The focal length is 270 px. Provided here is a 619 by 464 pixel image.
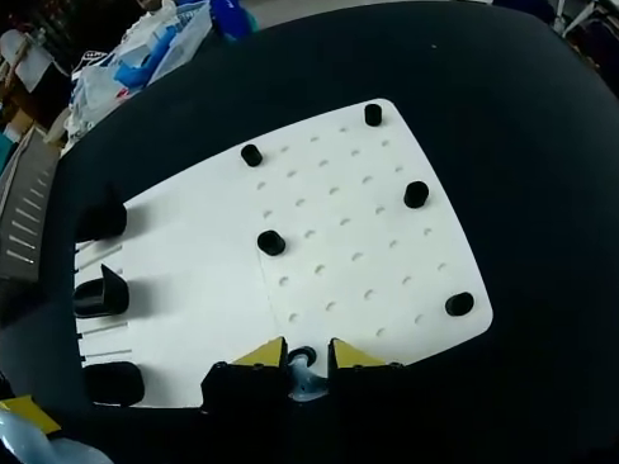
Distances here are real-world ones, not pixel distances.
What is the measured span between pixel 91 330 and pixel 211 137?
19.0cm

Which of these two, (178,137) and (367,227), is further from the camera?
(178,137)

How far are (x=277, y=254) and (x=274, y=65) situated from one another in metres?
0.182

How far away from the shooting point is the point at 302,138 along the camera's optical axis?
0.540 feet

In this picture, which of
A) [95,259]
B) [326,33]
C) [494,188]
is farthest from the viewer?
[326,33]

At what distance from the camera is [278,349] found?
0.310 feet

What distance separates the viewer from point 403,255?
130 mm

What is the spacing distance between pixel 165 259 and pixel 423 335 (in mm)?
160

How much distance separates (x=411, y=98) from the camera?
6.71 inches

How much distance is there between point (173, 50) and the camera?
1.295 ft

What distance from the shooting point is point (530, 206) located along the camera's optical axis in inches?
5.08

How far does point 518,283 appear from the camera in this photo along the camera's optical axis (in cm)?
11.8

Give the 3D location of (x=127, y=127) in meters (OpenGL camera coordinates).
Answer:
(-0.209, 0.122, -0.239)

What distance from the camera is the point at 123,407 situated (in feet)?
0.450

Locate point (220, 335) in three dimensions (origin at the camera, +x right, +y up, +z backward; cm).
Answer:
(-5.0, -5.8, -13.6)

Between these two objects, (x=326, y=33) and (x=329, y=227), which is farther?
(x=326, y=33)

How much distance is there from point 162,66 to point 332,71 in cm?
39.8
